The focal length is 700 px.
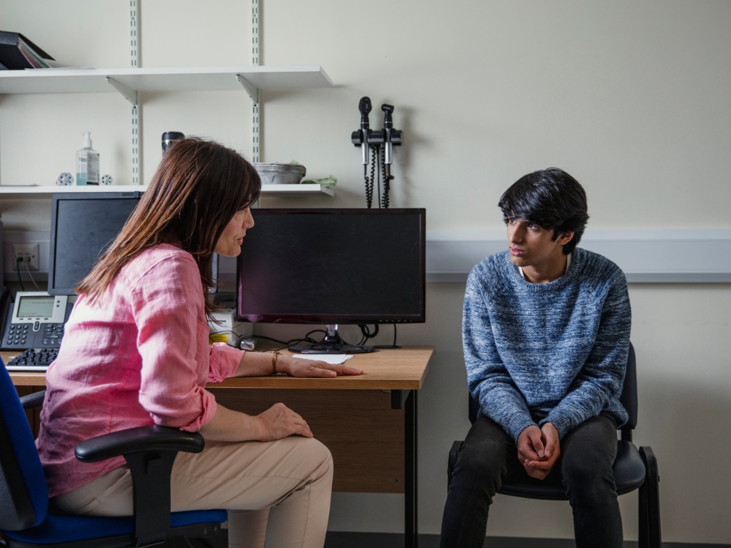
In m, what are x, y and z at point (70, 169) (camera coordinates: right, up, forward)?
(-1.05, 0.37, 2.51)

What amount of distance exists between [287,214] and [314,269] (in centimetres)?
19

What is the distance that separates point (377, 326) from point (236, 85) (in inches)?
37.1

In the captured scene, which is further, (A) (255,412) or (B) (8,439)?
(A) (255,412)

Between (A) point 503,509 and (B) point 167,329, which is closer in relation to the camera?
(B) point 167,329

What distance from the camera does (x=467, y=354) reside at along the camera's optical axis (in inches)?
75.3

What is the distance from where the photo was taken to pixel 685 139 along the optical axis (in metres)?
2.22

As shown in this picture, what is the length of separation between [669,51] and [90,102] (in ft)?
6.47

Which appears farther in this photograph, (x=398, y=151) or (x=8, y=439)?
(x=398, y=151)

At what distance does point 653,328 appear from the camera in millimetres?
2268

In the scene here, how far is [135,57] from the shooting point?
2.46m

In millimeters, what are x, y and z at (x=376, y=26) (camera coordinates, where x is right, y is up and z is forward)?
(37, 835, 2359)

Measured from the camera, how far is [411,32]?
7.68ft

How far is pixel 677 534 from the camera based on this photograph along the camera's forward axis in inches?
90.1

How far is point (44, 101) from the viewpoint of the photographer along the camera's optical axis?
8.29 ft

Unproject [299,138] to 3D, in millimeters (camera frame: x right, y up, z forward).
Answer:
(-225, 465, 2409)

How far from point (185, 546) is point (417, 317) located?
0.95 m

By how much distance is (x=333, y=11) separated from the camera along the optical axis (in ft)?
7.79

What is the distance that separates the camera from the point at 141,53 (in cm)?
247

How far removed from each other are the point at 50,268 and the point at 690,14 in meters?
2.19

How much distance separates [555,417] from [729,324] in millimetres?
907
